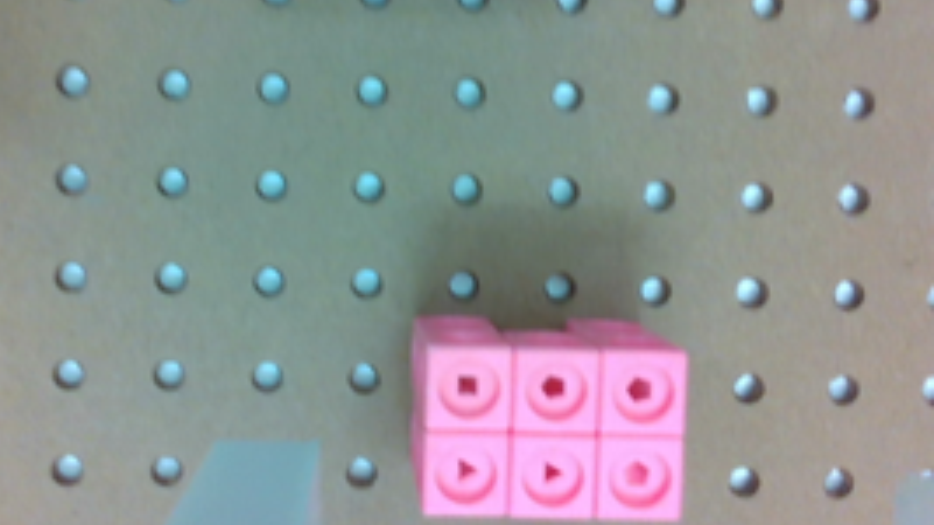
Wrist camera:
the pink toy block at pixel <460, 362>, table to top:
4.2 centimeters
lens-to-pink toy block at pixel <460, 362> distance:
24.1 centimeters
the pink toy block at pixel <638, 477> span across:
1.9 centimeters
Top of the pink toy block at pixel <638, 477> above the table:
4.1 centimeters
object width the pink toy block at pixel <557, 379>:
1.9 centimeters
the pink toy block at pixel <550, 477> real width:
1.9 centimeters
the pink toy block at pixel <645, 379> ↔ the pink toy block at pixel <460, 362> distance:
4.3 centimeters
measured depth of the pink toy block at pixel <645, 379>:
24.5 centimeters
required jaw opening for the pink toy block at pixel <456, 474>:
2.0 centimeters
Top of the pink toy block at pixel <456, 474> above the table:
4.2 centimeters
